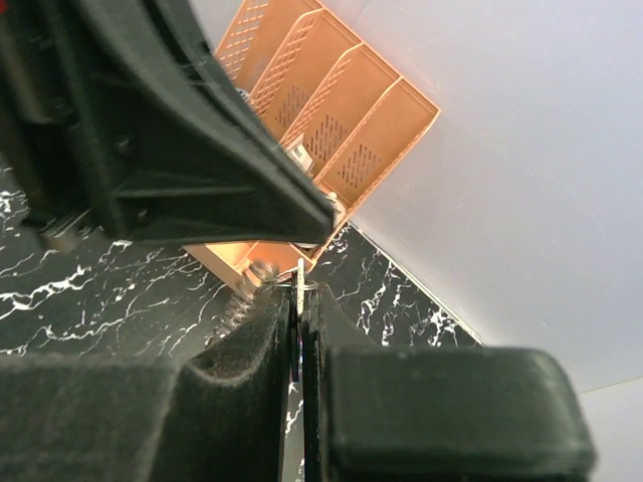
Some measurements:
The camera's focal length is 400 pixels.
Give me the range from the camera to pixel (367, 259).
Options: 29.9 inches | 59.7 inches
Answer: 29.9 inches
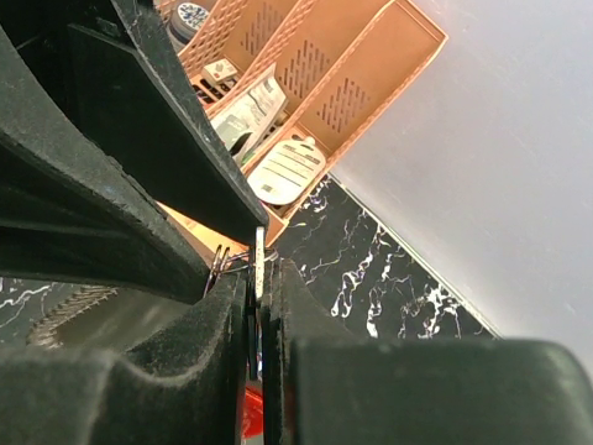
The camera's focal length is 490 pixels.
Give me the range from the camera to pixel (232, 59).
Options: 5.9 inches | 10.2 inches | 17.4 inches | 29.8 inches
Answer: 29.8 inches
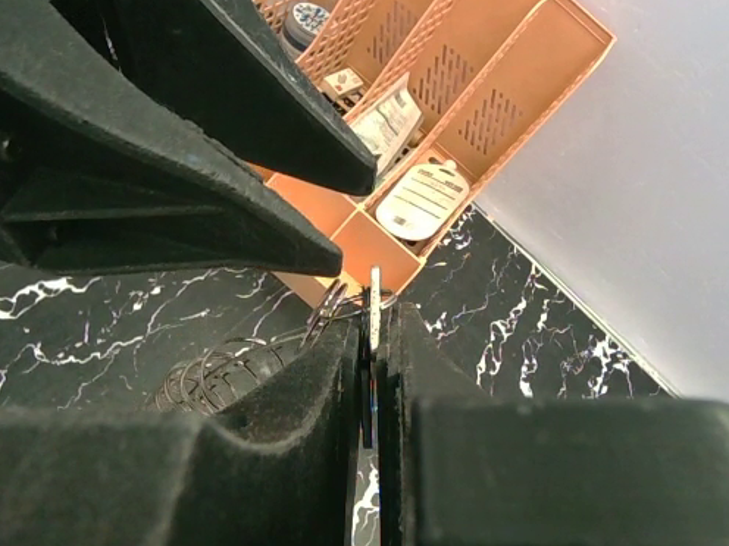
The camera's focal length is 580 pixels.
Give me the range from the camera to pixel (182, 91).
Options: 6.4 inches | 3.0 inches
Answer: 6.4 inches
